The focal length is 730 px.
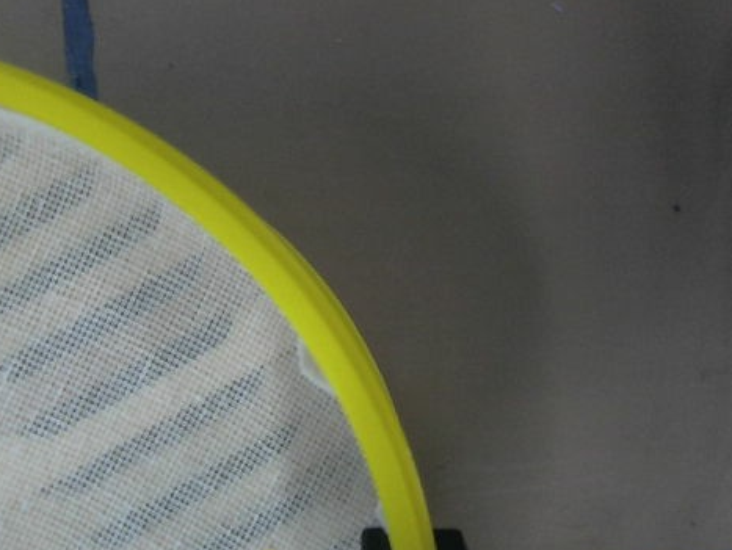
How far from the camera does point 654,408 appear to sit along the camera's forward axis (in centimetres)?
25.2

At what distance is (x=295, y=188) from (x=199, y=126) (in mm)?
38

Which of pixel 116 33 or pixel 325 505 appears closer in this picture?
pixel 325 505

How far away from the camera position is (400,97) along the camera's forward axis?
9.78 inches

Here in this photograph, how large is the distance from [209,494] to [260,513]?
0.012m

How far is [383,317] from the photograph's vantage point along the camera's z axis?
0.813 feet

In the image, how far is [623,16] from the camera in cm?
25.2

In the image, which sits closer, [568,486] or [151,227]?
[151,227]

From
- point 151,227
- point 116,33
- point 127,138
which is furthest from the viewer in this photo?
point 116,33

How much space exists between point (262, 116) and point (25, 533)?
14.6 centimetres

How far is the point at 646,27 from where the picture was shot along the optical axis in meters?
0.252

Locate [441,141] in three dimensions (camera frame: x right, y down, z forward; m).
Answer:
(0.025, -0.045, 0.249)

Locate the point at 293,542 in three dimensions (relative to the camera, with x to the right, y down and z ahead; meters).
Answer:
(-0.016, 0.061, 0.162)

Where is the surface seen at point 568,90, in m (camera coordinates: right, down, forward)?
(0.068, -0.062, 0.251)

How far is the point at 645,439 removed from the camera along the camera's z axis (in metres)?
0.251

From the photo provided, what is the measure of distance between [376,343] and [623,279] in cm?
8.7

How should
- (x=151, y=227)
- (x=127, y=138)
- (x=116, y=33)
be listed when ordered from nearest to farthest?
(x=127, y=138)
(x=151, y=227)
(x=116, y=33)

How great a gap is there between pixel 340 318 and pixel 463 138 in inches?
5.15

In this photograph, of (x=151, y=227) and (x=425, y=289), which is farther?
(x=425, y=289)

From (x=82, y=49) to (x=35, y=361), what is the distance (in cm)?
12.7

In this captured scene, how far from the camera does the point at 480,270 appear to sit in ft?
0.818

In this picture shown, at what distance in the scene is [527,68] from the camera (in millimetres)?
250

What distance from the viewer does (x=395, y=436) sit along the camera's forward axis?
0.131 meters
